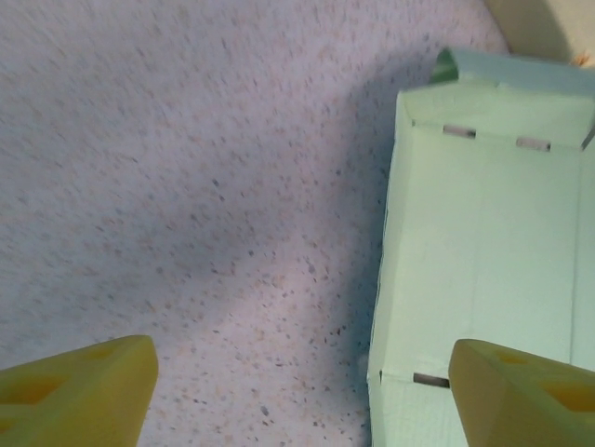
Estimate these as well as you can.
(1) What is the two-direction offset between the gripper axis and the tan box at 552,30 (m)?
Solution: Right: 0.133 m, then up: 0.077 m.
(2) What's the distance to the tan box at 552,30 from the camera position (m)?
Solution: 0.193 m.
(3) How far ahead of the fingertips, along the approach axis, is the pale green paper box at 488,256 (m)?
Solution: 0.112 m.
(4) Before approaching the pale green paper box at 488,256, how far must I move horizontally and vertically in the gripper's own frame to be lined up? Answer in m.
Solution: Right: 0.108 m, then down: 0.040 m.
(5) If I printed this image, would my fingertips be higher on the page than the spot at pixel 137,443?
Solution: Yes.
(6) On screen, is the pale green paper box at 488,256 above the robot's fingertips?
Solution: Yes.
